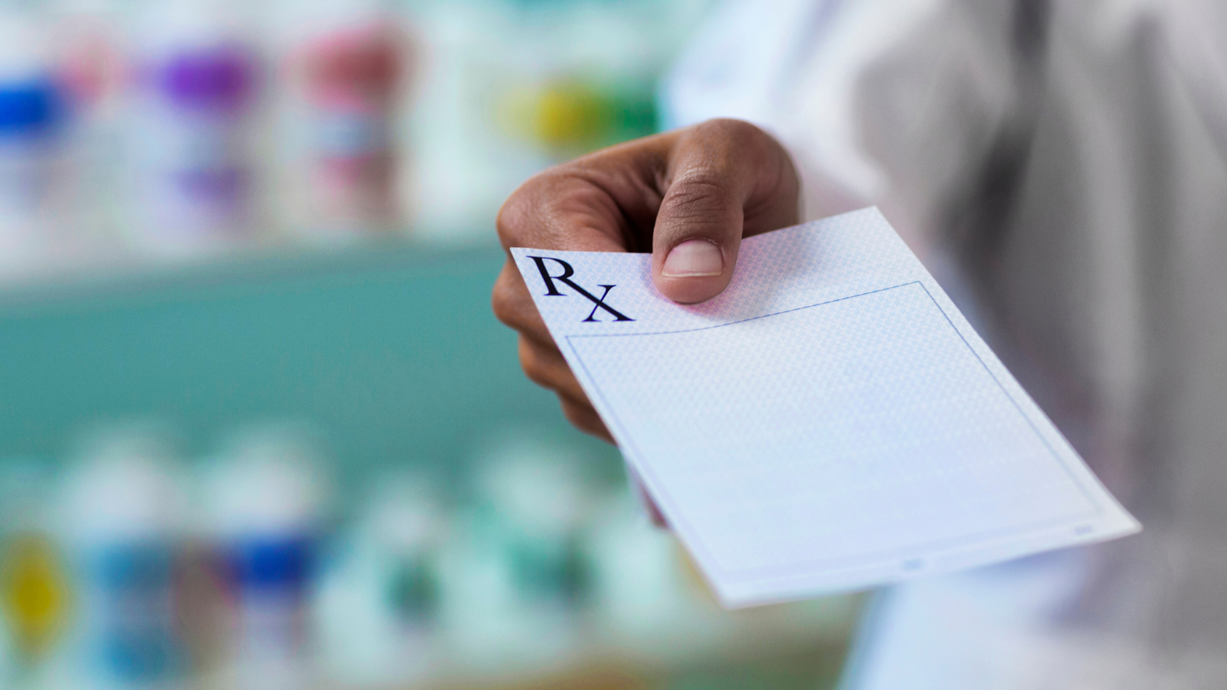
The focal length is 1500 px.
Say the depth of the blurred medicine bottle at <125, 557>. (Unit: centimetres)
About 65.0 centimetres.
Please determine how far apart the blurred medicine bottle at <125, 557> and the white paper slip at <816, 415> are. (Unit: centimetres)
About 40.8 centimetres.
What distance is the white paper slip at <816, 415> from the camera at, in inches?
About 13.5 inches.
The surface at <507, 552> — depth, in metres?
About 0.724 metres.
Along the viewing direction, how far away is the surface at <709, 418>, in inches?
About 13.4 inches.
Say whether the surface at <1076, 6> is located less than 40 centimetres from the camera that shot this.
No.
